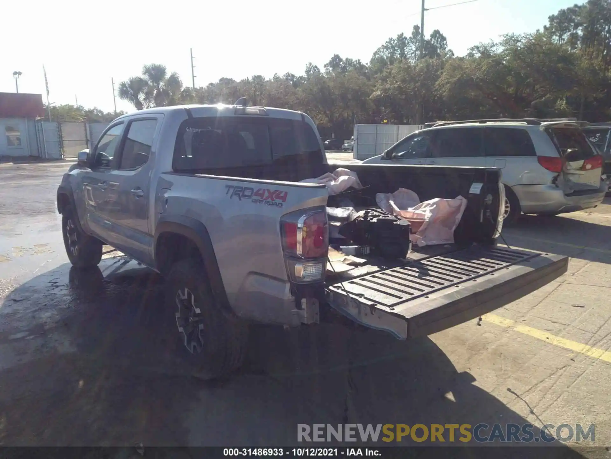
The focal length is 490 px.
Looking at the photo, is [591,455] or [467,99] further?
[467,99]

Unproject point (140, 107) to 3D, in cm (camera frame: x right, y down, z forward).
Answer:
(-1598, -1177, 4712)

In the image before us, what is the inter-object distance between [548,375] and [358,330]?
174 centimetres

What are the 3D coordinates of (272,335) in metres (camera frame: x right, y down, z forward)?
(-0.31, 0.98, 4.52)

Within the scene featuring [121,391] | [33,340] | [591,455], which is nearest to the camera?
[591,455]

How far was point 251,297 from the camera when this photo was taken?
3160 millimetres

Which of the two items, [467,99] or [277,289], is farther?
[467,99]

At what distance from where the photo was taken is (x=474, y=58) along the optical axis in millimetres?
27750

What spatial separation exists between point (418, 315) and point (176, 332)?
2.26 m

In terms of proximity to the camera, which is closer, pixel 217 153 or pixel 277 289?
pixel 277 289

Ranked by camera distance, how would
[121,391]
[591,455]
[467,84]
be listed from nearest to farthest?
[591,455] → [121,391] → [467,84]

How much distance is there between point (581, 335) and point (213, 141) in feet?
12.4

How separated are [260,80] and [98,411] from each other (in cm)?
5506

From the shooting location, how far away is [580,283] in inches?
229

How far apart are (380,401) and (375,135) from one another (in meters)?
24.6

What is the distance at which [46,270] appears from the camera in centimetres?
677

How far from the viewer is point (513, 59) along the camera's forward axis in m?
24.5

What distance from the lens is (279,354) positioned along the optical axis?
4133 mm

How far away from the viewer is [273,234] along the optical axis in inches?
116

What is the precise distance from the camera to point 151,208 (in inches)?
167

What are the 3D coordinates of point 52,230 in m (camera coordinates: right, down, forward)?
(-4.87, 0.03, 9.39)

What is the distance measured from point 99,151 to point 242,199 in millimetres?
3537

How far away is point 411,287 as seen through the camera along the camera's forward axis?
3.03 meters
